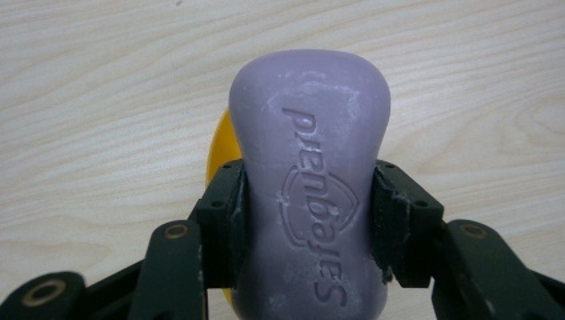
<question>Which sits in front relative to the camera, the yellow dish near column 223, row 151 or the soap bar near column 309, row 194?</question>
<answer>the soap bar</answer>
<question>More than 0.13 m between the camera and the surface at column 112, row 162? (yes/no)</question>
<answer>yes</answer>
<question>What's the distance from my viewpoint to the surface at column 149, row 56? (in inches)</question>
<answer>7.5 in</answer>
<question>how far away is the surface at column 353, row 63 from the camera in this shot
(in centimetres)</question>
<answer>8.2 cm</answer>
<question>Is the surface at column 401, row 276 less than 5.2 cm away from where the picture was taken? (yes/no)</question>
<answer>no</answer>
